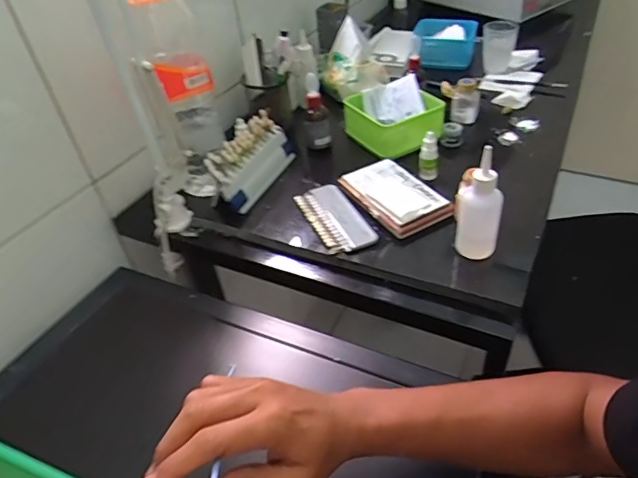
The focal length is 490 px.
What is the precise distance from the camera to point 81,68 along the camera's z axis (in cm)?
68.2

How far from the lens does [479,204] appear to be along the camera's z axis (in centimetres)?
55.2

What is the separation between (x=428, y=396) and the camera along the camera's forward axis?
1.423 feet

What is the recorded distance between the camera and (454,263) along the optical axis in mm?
596

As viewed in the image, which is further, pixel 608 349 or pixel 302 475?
pixel 608 349

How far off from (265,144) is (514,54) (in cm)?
63.4

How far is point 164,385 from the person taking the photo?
576 millimetres

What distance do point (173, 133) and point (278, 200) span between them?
0.173 metres

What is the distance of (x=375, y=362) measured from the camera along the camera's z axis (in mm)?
580

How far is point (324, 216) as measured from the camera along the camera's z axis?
679mm

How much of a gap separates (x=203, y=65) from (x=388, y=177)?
308 mm

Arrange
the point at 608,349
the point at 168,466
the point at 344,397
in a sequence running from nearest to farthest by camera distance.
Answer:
1. the point at 168,466
2. the point at 344,397
3. the point at 608,349

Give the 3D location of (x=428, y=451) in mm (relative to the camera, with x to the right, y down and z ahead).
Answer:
(94, 183, 412)

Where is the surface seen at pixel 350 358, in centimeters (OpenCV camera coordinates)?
(3.9, 14.5, 58.8)

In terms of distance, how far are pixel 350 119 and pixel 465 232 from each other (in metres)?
0.347

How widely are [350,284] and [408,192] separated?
0.157 metres

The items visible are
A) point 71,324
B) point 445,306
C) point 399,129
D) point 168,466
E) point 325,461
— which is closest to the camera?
point 168,466

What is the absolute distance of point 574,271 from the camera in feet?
3.332

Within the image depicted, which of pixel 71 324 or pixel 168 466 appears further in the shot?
pixel 71 324

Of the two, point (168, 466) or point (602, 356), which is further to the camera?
point (602, 356)

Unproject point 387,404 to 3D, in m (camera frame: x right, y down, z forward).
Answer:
(0.061, 0.147, 0.426)

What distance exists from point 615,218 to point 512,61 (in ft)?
1.518

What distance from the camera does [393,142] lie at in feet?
2.693
